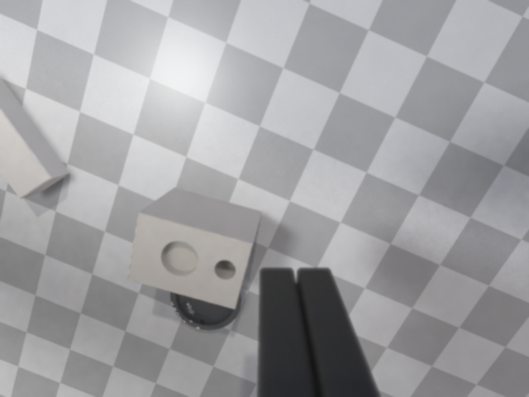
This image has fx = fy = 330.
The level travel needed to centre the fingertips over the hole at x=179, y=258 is 6.3 centimeters.
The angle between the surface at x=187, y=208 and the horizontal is 90°.
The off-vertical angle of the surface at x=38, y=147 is 0°.
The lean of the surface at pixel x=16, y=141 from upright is 89°.
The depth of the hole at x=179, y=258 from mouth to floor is 0.6 centimeters.
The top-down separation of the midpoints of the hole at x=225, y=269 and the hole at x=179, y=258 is 2.5 centimeters.
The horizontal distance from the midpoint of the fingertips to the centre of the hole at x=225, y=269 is 4.3 centimeters.
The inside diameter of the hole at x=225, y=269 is 1.2 centimeters.
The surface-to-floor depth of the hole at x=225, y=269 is 1.5 centimeters.
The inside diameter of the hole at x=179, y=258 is 2.1 centimeters.
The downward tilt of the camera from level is 74°.
